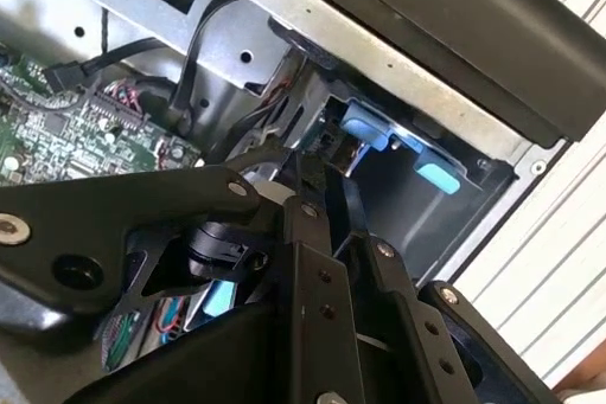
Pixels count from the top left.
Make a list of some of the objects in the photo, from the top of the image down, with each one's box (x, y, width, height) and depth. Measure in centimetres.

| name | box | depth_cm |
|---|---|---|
| black cable | [79, 37, 88, 40] | 25.2 |
| black cable | [204, 57, 103, 108] | 21.9 |
| black cable | [129, 76, 49, 25] | 27.4 |
| blue plastic latch | [342, 103, 49, 49] | 15.2 |
| blue plastic latch | [415, 147, 45, 48] | 15.8 |
| blue plastic latch | [203, 281, 32, 37] | 18.2 |

